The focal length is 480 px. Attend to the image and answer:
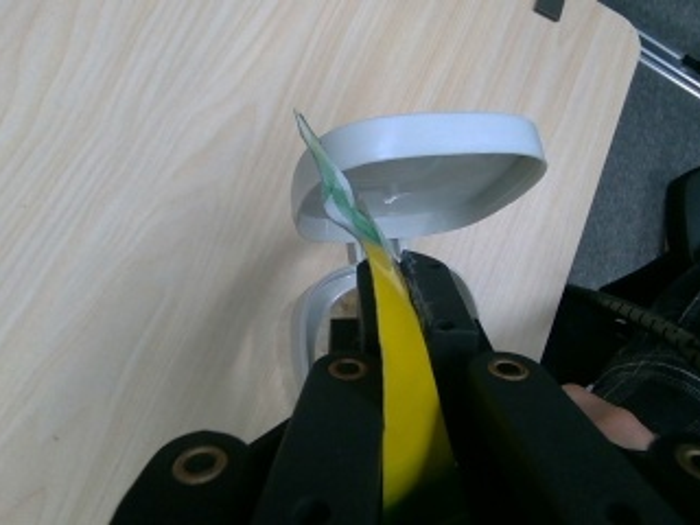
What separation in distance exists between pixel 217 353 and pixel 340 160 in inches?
7.54

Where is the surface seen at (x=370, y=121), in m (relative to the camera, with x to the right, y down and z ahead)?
(0.005, -0.035, 0.118)

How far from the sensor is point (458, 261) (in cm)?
30.8

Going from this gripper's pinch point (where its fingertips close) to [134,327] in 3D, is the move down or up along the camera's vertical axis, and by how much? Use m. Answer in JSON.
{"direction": "down", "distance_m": 0.028}

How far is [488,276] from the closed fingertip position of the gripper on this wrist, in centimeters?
21.3

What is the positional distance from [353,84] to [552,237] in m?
0.17

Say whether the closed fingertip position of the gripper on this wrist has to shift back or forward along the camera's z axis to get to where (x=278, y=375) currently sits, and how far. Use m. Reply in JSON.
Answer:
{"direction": "forward", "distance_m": 0.161}

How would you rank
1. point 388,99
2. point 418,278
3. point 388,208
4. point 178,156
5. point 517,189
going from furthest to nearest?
point 388,99 > point 178,156 > point 388,208 > point 517,189 > point 418,278

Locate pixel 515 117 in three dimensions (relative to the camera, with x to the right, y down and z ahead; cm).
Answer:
(4.4, -3.9, 12.5)

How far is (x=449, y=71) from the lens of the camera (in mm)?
330

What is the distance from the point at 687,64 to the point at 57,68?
1.43m

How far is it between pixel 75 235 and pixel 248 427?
0.473 ft

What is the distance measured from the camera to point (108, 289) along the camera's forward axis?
26.4cm

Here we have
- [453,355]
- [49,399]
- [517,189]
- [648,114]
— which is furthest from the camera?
[648,114]

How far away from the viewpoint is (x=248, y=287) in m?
0.28

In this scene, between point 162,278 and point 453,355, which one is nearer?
point 453,355

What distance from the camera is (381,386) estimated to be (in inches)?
2.76

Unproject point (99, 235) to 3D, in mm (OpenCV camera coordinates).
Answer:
(-141, -15, 268)

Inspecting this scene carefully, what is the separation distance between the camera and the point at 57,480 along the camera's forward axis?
0.24 m

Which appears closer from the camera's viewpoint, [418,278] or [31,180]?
[418,278]

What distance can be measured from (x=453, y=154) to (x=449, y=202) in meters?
0.06

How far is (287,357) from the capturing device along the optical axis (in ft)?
0.91

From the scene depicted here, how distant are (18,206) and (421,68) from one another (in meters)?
0.26

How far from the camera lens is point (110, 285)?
0.868 ft

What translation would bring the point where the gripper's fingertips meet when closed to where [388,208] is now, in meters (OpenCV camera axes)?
(0.003, -0.028, 0.067)

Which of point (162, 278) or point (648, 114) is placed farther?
point (648, 114)

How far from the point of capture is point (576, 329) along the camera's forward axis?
33.9 centimetres
